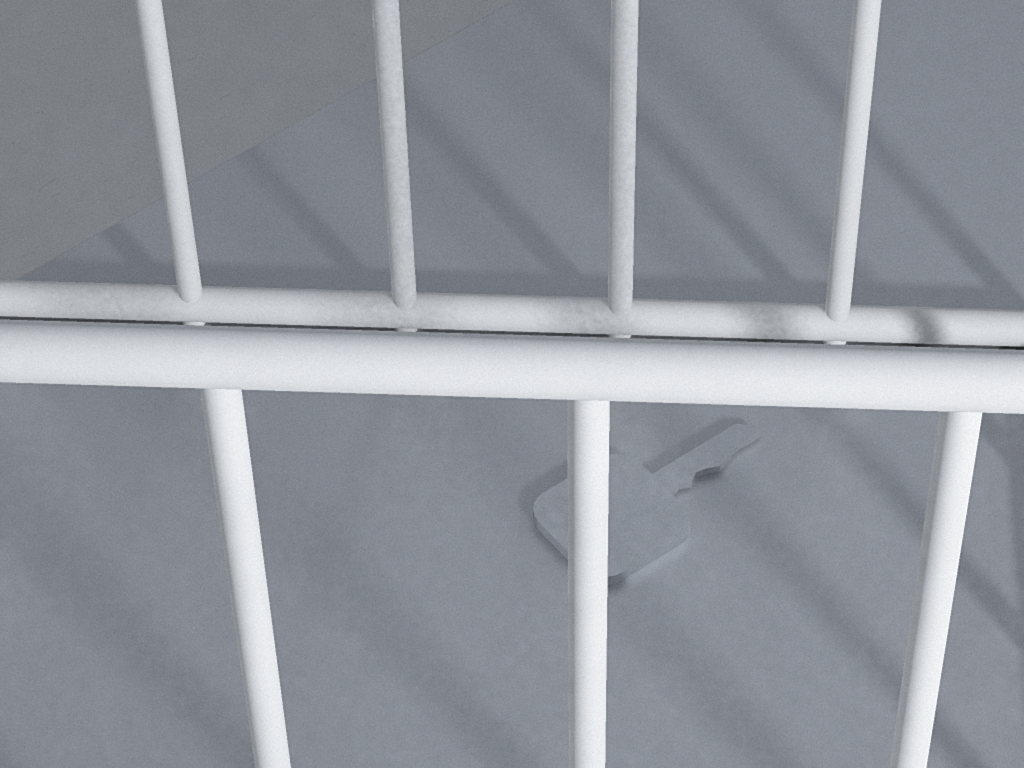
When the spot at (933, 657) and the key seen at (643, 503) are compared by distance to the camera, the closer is the spot at (933, 657).
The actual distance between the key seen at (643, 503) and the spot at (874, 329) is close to 0.068 m.
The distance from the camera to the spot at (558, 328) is 0.643 m.
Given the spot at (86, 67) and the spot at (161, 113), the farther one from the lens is the spot at (86, 67).
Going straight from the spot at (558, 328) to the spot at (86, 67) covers 1.293 m.
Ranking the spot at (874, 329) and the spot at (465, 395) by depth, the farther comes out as the spot at (874, 329).
